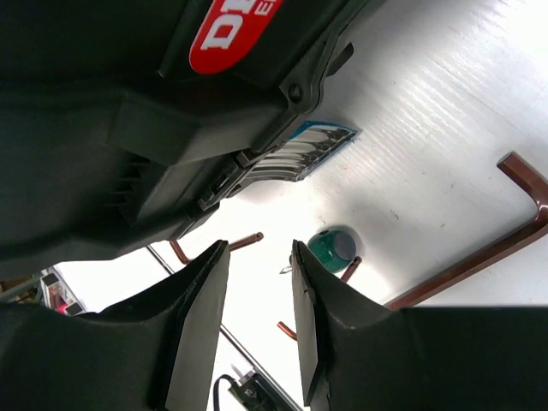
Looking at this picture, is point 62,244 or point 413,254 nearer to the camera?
point 62,244

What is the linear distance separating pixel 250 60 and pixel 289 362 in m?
0.365

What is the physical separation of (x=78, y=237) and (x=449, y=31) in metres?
0.217

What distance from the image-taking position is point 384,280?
0.266 metres

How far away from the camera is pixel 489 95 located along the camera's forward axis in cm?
17.8

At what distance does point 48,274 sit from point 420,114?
0.996 metres

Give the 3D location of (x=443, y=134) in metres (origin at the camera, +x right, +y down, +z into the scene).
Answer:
(0.101, -0.046, 0.199)

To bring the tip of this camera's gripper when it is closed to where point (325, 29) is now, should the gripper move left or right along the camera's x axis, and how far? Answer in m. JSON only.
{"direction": "right", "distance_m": 0.023}

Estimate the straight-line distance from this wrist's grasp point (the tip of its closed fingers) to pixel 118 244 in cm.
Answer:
7.5

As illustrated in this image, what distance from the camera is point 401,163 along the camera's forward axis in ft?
0.726

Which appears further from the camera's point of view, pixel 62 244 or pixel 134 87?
pixel 62 244

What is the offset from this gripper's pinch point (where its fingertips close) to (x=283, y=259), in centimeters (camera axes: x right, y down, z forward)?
(1.6, 3.0, 17.8)

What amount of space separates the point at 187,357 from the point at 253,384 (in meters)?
0.431

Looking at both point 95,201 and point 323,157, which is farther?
point 323,157

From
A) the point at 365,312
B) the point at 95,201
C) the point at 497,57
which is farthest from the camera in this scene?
the point at 497,57

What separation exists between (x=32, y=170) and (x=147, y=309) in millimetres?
68

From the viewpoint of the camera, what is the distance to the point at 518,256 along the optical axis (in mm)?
201

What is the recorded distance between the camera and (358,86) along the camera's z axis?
217mm

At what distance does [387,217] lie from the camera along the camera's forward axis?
243mm

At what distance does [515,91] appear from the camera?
0.171 meters

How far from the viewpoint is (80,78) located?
8.2 cm

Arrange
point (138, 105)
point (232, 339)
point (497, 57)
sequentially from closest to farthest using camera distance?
point (138, 105)
point (497, 57)
point (232, 339)

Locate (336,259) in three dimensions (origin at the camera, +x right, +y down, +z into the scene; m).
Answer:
(0.046, 0.036, 0.251)

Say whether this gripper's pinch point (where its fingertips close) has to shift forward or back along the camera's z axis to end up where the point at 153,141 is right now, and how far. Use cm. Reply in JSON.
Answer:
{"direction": "back", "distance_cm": 4.5}

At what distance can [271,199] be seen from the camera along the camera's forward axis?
306 millimetres

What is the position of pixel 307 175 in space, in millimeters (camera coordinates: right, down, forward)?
(27, -28, 266)
